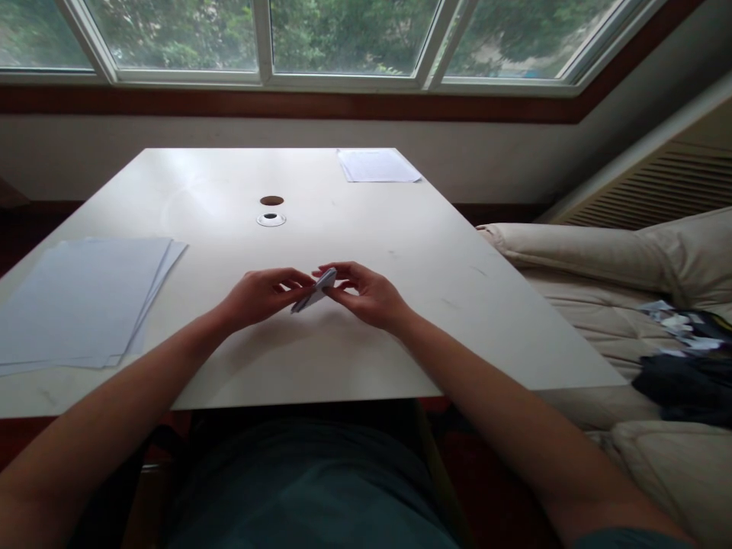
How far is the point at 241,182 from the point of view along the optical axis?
0.602 m

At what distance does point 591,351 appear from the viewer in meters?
0.432

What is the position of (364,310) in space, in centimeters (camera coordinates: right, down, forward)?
(-0.4, 5.9, 29.8)

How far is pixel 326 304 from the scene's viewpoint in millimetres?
384

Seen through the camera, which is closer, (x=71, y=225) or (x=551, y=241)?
(x=71, y=225)

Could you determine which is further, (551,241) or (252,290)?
(551,241)

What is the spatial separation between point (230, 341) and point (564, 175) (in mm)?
2492

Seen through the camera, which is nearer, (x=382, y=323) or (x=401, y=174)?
(x=382, y=323)

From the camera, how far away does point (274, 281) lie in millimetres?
274

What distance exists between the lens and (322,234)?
0.500 m

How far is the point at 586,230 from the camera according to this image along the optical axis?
1.135 meters

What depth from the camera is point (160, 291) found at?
0.317m

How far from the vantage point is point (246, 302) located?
0.823 feet

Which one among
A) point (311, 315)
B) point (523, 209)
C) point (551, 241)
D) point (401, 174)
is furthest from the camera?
point (523, 209)

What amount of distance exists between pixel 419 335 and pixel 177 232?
0.510 m

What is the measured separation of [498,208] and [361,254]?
2.237 m

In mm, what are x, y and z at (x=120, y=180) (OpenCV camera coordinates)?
(-688, -360, 512)

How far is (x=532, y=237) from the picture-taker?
3.531ft

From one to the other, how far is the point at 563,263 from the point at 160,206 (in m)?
1.348

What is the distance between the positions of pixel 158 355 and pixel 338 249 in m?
0.364

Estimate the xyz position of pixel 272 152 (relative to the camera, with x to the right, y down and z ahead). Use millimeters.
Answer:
(-326, -571, 776)

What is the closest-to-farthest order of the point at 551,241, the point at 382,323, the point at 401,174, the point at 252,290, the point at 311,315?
the point at 252,290
the point at 382,323
the point at 311,315
the point at 401,174
the point at 551,241

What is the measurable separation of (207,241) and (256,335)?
0.950 feet
